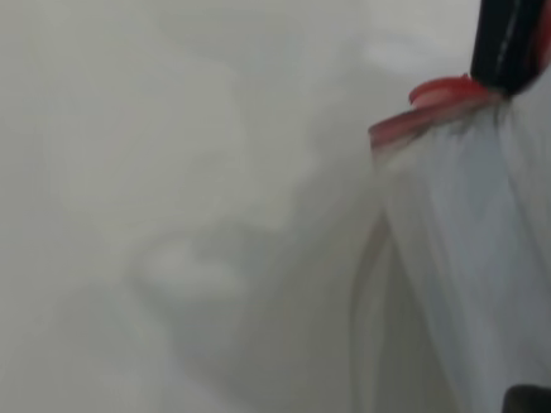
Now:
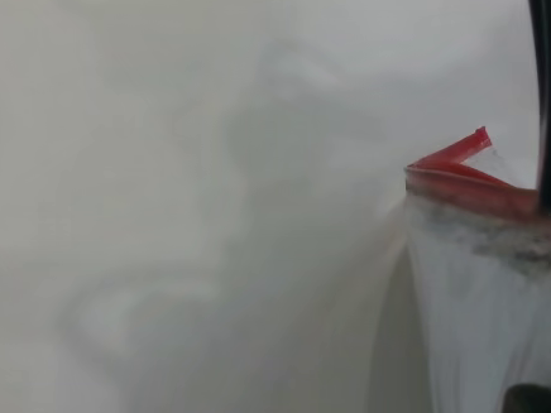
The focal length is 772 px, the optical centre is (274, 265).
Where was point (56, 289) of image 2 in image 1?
[164, 244]
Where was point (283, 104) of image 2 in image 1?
[376, 68]
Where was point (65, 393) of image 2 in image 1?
[176, 336]
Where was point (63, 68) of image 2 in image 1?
[165, 44]
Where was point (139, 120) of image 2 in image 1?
[237, 89]
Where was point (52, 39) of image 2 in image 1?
[153, 19]
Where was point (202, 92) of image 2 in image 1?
[296, 61]
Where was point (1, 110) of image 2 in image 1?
[109, 84]
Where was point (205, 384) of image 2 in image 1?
[307, 329]
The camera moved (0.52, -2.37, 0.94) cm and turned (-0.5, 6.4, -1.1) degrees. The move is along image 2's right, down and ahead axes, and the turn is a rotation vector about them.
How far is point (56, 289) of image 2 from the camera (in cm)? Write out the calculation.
Match in image 1: (164, 244)
Lens distortion: small
Corrected for the turn = (164, 244) rotated by (0.5, -6.4, 1.1) degrees = (75, 234)
Shift in y = 234 − 289 = -55 px
Pixels from centre = 234 − 265 = -31 px
Depth = (focal length × move down − pixels from centre × move ahead) ÷ shift = (772 × (-2.37) − (-31) × 0.94) ÷ (-55) = (-1829.64 − (-29.14)) ÷ (-55) = -1800.5 ÷ (-55) = 32.7 cm
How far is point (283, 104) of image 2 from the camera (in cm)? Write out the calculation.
Match in image 1: (376, 68)
Lens distortion: small
Corrected for the turn = (376, 68) rotated by (0.5, -6.4, 1.1) degrees = (293, 64)
Shift in y = 64 − 104 = -40 px
Pixels from centre = 64 − 265 = -201 px
Depth = (focal length × move down − pixels from centre × move ahead) ÷ shift = (772 × (-2.37) − (-201) × 0.94) ÷ (-40) = (-1829.64 − (-188.94)) ÷ (-40) = -1640.7 ÷ (-40) = 41.0 cm
